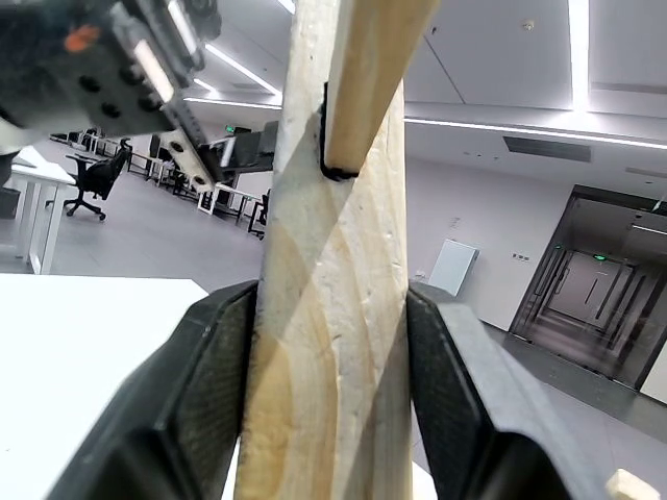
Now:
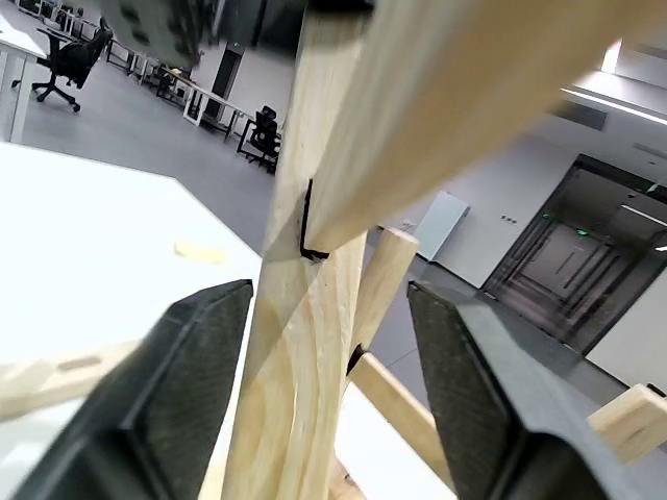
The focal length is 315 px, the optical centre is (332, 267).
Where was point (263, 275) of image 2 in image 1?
on the gripper
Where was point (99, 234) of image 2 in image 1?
[127, 350]
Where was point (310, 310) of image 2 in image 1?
moved
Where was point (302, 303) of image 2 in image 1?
moved
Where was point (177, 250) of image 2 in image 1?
hidden
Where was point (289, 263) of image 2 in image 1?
moved
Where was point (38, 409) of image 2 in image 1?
out of view
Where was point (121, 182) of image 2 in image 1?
[145, 292]
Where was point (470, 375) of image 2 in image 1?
on the gripper
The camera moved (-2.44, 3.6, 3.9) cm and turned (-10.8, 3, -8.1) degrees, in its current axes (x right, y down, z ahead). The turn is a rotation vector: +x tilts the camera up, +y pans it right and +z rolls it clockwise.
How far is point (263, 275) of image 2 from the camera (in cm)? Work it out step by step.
In image 1: it moves with the camera, so can't triangulate
Estimated depth ≈ 9.8 cm
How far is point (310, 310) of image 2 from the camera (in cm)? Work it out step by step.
In image 1: it moved, so can't triangulate
Estimated depth ≈ 9.7 cm
